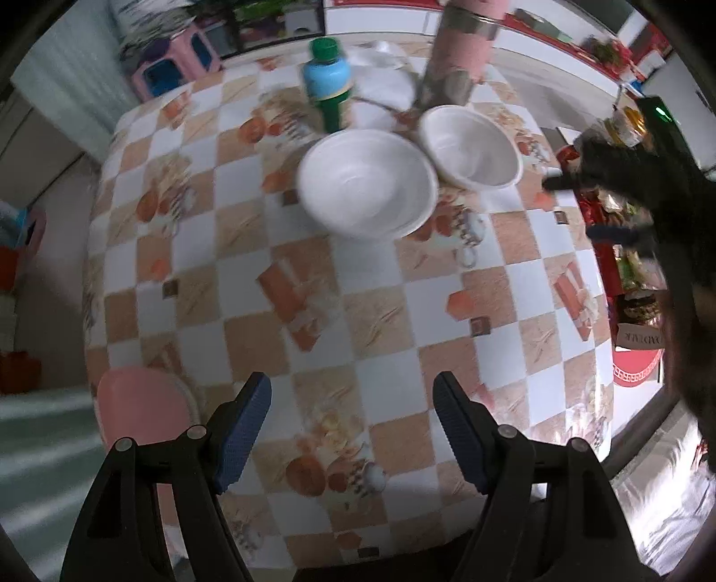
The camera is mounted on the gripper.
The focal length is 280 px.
### Where along the depth axis is the pink stool at [143, 403], counting from the camera? Roughly is fine. Don't use digits.
Two hundred thirty-one millimetres

### Need depth of the smaller bowl at [472, 146] from the camera. Roughly is fine. Don't use digits.
Two hundred eighty-six millimetres

### Depth of the blue-and-green bottle at [329, 92] from the viewer? Roughly is fine. Don't use digits.
Two hundred seventeen millimetres

### Which is the more distant of point [299, 466] and the larger bowl at [367, 182]?
The larger bowl at [367, 182]

### I'd like the distance from the camera to the white cloth at [385, 85]. Roughly is fine. Don't use digits.
Two hundred seventy millimetres

### How far back from the lens is point [181, 201]? Roughly is fine. Don't use digits.
Two hundred seventy-four millimetres

